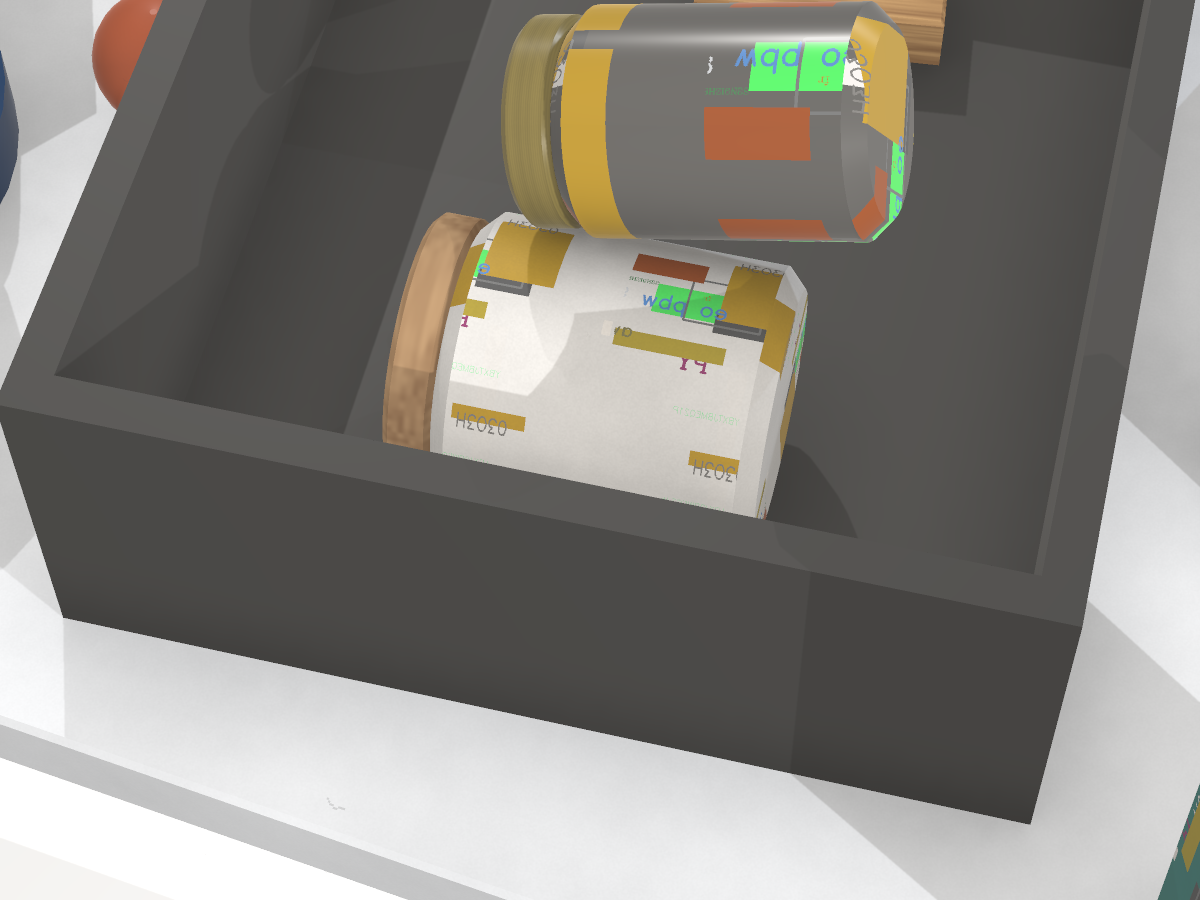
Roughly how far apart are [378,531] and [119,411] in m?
0.08

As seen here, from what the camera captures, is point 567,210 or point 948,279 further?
point 948,279

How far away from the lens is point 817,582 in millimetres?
803

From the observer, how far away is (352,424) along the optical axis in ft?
3.16

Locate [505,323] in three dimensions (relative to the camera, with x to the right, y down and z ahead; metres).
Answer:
(-0.027, -0.037, 0.879)

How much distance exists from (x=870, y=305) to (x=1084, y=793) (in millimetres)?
183

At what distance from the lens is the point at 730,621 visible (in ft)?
2.73

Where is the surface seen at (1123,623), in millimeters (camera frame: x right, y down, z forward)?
(160, 53, 927)

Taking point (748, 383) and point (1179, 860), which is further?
point (748, 383)

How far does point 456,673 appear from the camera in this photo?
89.8cm

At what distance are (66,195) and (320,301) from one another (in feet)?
0.33

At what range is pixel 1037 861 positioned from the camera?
34.83 inches

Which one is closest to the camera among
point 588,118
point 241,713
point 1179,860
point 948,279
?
point 1179,860

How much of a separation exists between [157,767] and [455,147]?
245 mm

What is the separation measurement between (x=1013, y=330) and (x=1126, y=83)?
11.2cm

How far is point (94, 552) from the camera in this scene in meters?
0.89

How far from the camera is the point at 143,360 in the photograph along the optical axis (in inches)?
36.04

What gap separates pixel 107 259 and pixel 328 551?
0.10m

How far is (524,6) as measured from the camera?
1056 millimetres

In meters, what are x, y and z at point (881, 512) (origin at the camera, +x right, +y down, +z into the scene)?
(0.088, 0.020, 0.945)

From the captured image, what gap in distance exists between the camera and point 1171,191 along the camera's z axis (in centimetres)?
101.5

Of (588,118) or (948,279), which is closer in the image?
(588,118)

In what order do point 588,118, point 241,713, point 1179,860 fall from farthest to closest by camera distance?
1. point 241,713
2. point 588,118
3. point 1179,860
